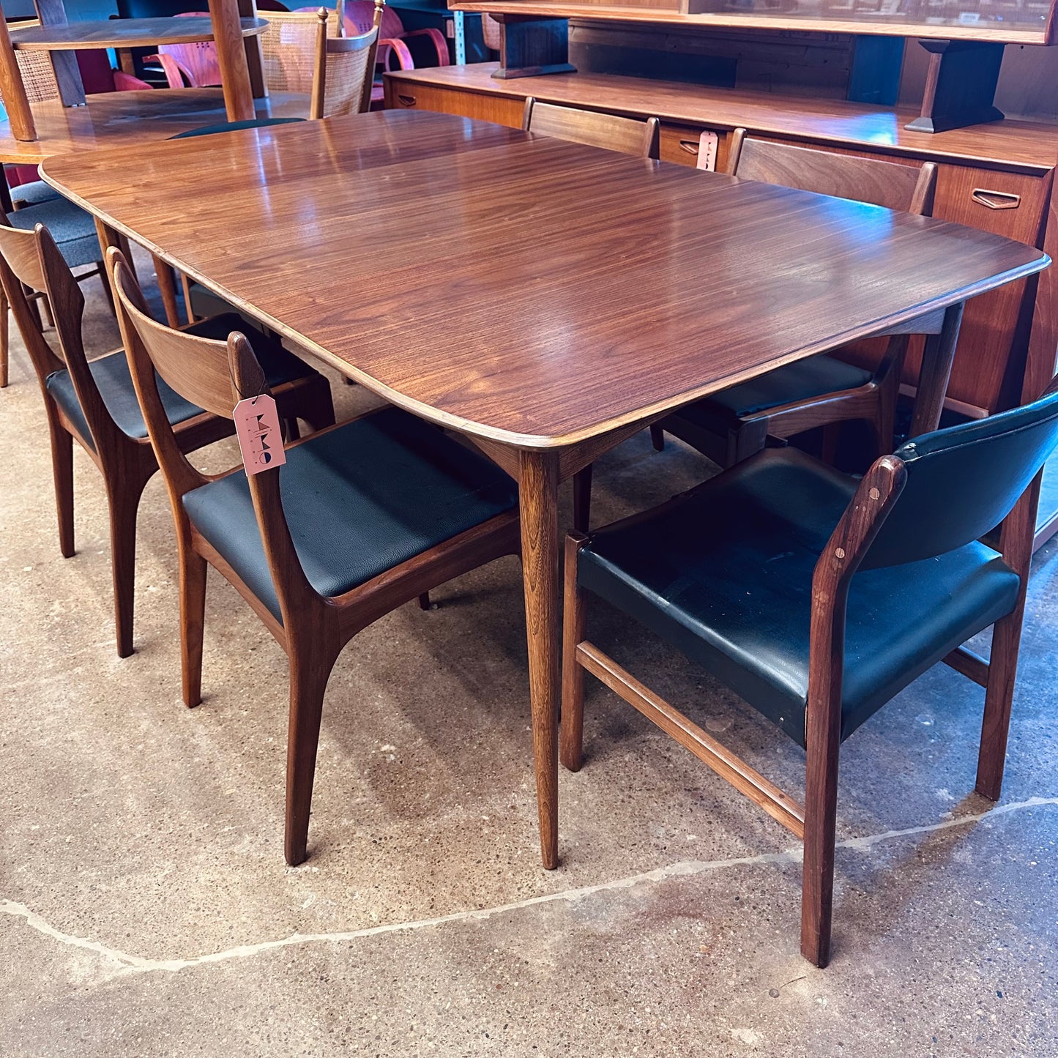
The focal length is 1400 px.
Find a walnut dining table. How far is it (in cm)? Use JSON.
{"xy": [531, 289], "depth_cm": 204.1}
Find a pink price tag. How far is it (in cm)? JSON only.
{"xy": [258, 434], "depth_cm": 177.0}
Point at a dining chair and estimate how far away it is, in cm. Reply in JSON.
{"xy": [311, 523], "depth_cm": 207.8}
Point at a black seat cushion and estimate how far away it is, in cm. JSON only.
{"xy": [766, 589], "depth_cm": 192.0}
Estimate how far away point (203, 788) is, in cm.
227.1
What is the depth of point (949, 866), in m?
2.085
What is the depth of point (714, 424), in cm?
243.2
